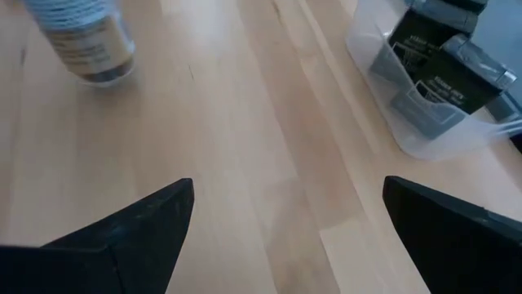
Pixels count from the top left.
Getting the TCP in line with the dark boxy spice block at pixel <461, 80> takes 146 mm right and 34 mm up.
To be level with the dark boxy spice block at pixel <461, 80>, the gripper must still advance 115 mm.
